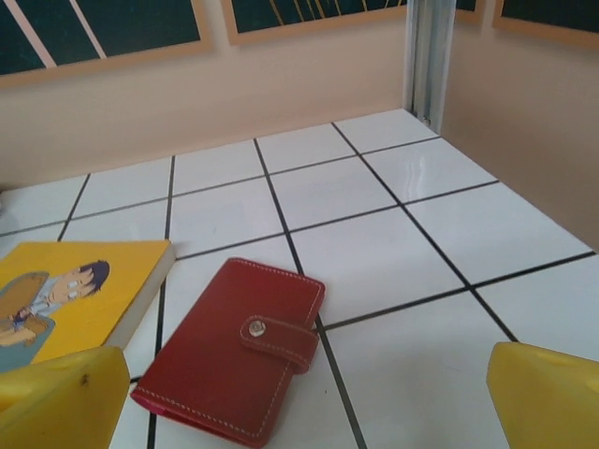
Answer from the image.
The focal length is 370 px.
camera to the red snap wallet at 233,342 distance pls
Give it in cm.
20.6
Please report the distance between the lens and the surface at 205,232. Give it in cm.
31.7
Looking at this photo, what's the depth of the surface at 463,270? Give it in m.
0.248
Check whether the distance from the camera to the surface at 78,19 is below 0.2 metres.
No
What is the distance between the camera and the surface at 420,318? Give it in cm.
22.3
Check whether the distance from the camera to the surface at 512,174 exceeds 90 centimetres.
No
